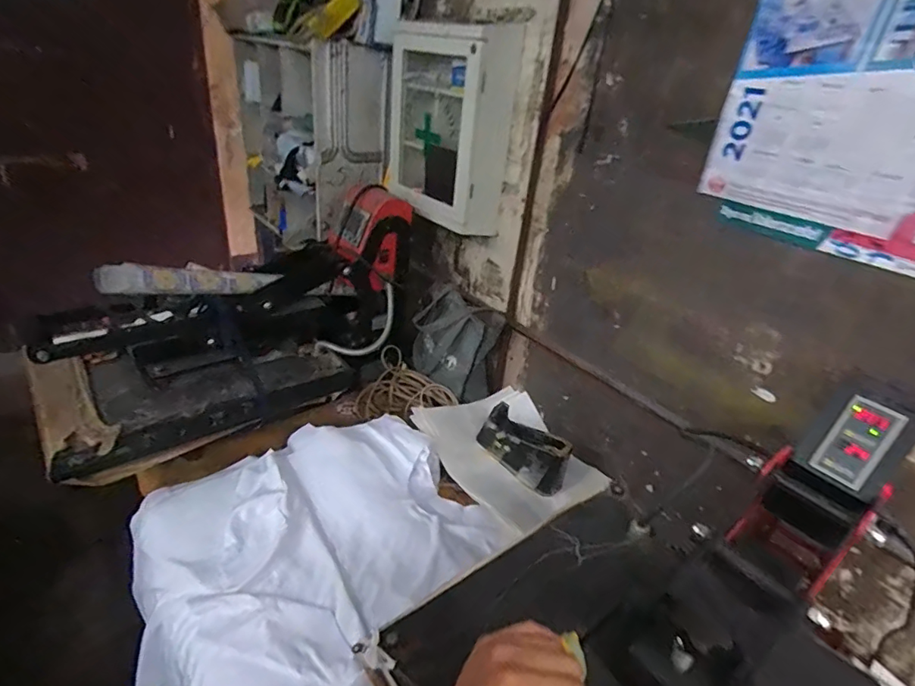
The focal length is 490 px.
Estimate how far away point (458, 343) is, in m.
1.167
